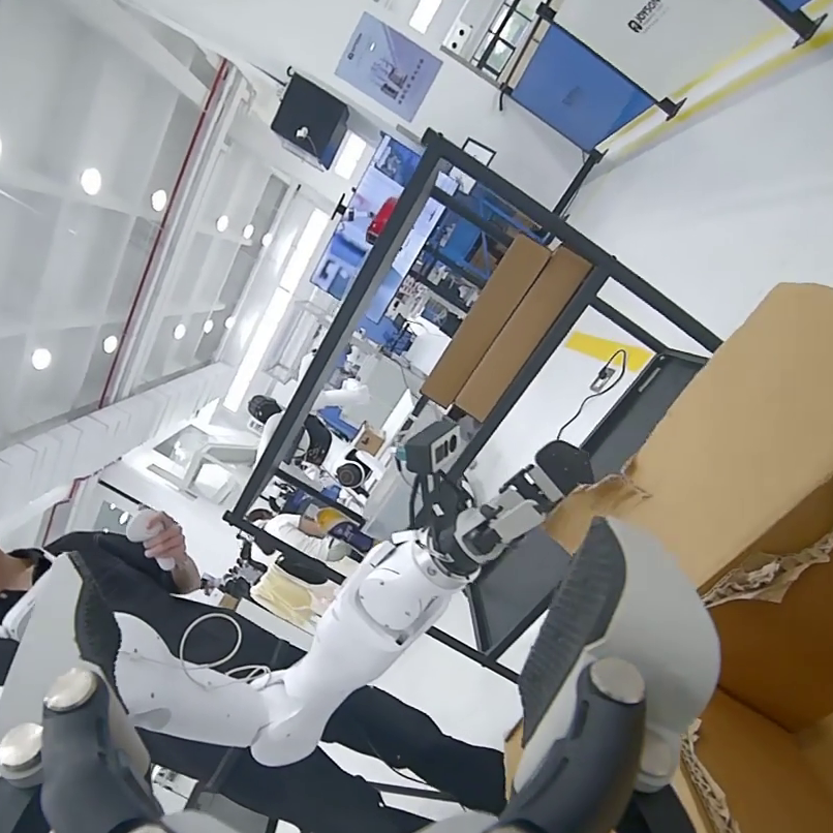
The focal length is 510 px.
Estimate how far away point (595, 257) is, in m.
0.76
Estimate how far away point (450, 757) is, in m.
1.06
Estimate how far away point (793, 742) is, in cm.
32.3
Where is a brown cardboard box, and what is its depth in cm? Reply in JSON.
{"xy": [524, 261], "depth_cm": 79.2}
